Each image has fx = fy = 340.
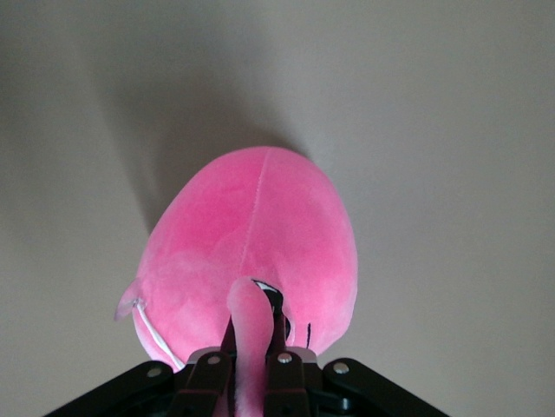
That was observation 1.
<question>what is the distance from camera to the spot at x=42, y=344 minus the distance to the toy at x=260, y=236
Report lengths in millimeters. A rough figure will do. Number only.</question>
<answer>155</answer>
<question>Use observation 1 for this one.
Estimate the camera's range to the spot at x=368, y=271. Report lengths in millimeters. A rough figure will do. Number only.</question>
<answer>334</answer>
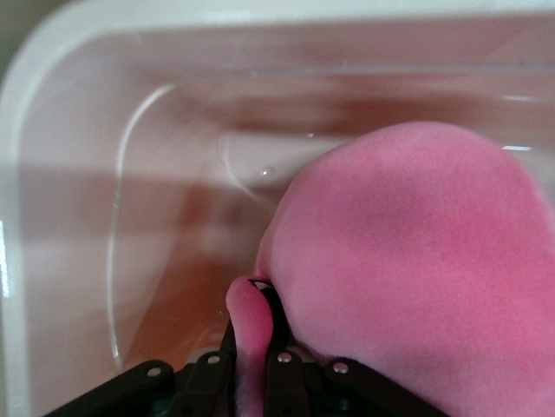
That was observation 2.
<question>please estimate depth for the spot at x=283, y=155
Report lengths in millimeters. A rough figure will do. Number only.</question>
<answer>227</answer>
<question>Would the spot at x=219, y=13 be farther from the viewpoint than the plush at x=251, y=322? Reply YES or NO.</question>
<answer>NO.</answer>
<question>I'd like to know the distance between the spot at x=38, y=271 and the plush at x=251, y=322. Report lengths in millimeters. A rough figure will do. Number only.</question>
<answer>89</answer>
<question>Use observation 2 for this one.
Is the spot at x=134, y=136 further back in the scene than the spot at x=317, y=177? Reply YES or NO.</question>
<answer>YES.</answer>
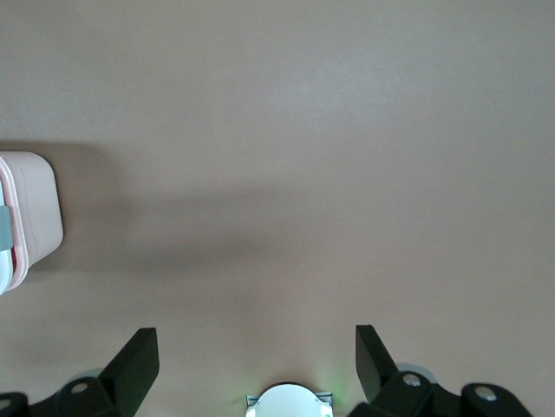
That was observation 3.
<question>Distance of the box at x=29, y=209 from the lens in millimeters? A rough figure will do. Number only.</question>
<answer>536</answer>
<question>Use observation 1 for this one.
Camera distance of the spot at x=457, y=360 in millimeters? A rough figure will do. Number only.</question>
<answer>368</answer>
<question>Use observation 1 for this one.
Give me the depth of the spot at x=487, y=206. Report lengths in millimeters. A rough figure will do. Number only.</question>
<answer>326</answer>
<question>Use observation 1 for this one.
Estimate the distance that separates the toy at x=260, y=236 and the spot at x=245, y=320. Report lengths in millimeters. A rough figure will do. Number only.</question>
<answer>55</answer>
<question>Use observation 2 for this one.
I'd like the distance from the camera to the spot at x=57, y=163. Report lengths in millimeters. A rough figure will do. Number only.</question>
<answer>129</answer>
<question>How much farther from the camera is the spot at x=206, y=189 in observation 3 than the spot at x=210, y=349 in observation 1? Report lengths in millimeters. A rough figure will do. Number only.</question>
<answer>498</answer>
